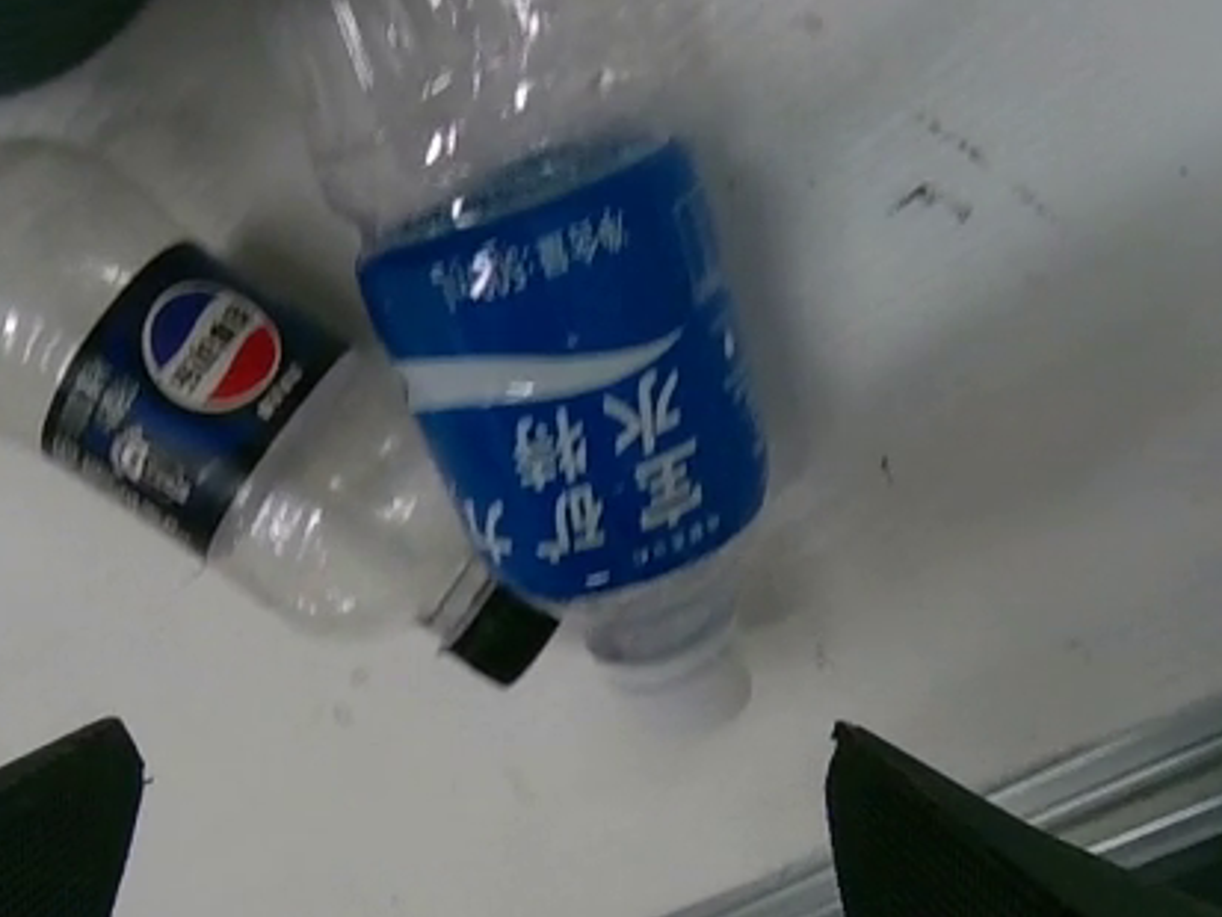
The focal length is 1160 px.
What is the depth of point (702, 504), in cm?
20.7
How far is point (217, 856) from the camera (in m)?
0.368
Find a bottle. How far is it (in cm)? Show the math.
Pixel: (63, 315)
Edges: (162, 528), (294, 313)
Size in the image = √((294 − 162)² + (528 − 313)²) = 252 px
Physical size ≈ 5.3 cm
Depth = focal length × physical size / size in the image = 1160 × 5.3 / 252 = 24.4 cm
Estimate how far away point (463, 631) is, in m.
0.254
